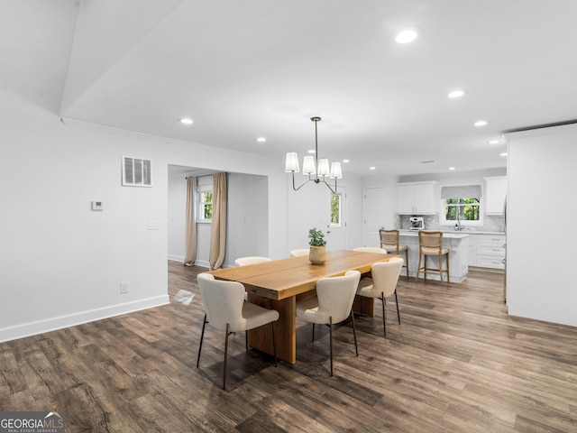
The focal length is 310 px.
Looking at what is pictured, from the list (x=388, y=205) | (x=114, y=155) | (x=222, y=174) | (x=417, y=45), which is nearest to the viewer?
(x=417, y=45)

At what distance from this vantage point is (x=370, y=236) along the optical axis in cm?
880

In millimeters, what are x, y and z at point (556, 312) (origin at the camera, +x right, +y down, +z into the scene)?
(3244, 1161, 3748)

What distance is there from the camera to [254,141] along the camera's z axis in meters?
4.55

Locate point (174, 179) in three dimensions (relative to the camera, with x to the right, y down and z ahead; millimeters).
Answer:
(-3099, -992, 8422)

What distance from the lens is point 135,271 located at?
4.18 m

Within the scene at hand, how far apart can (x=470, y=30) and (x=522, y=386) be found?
8.32ft

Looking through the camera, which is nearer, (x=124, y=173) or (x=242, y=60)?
(x=242, y=60)

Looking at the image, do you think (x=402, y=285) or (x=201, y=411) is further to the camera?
(x=402, y=285)

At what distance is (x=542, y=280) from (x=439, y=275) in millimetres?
2230

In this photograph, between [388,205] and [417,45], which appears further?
[388,205]

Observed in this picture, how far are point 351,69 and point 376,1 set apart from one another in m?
0.75

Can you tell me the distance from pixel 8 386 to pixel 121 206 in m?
2.20

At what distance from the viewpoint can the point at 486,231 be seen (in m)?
7.53

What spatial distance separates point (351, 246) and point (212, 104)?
20.7ft

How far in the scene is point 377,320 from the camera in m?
3.83

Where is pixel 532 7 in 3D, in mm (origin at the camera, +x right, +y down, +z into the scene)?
(1238, -1059, 1573)

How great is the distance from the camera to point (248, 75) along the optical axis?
93.1 inches

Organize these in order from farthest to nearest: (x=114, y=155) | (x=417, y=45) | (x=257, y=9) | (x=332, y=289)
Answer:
(x=114, y=155), (x=332, y=289), (x=417, y=45), (x=257, y=9)

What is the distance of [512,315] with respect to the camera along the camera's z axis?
3998 mm

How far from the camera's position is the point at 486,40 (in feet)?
6.16

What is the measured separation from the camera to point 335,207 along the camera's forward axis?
798 centimetres

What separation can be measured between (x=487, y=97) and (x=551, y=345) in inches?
99.5
